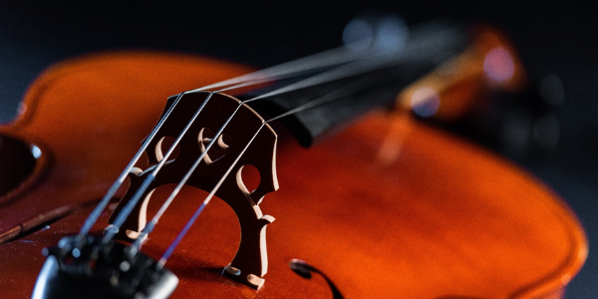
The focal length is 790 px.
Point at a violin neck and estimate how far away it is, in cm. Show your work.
Position in the image: (364, 84)
Opposite edges: (282, 122), (465, 36)
Size in pixels = sqrt((465 - 282)^2 + (122 - 36)^2) = 202 px
True size: about 11.0 cm
Distance from the camera = focal length * true size / size in pixels = 790 * 11.0 / 202 = 43.0 cm
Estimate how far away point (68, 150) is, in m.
0.355
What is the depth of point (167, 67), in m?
0.455
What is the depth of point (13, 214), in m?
0.308
